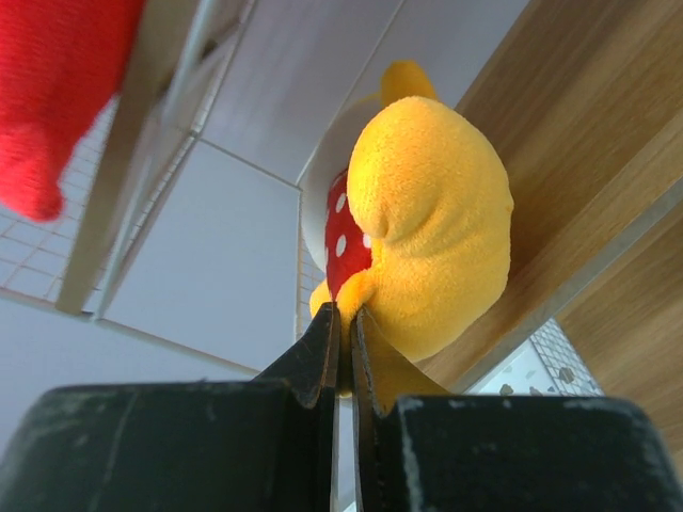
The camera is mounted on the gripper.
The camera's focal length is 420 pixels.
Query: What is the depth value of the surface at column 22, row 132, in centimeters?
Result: 9.2
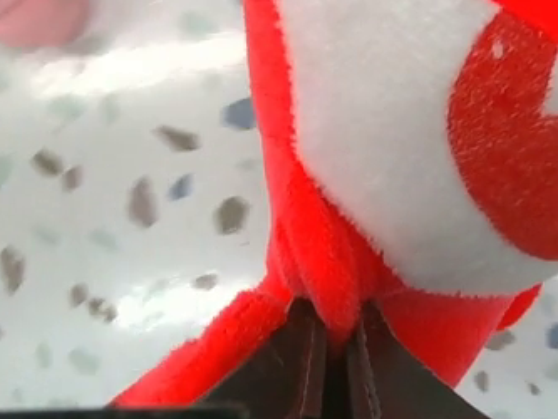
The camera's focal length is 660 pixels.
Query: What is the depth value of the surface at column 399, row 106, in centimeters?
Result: 10.0
